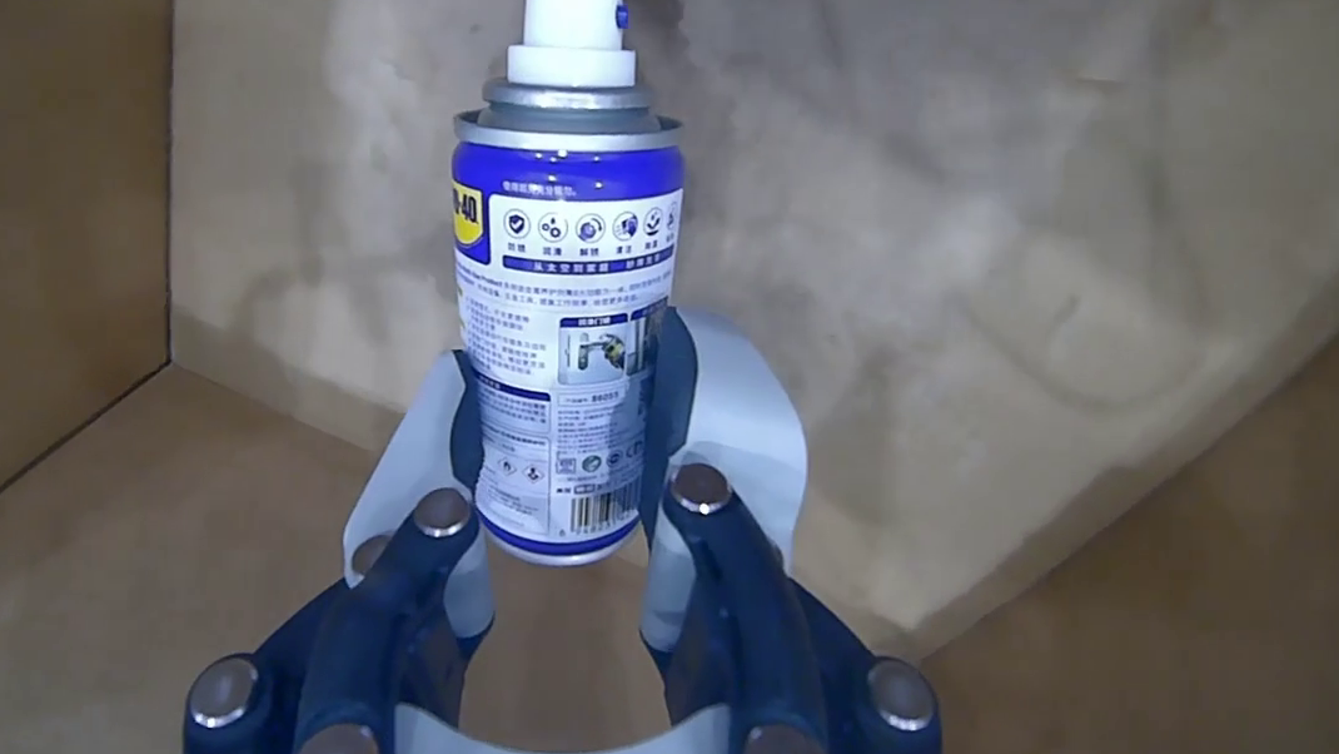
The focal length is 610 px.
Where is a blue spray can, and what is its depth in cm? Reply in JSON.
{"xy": [565, 232], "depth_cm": 9.6}
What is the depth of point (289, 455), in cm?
18.8
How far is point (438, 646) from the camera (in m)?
0.080
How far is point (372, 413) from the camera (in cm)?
19.7
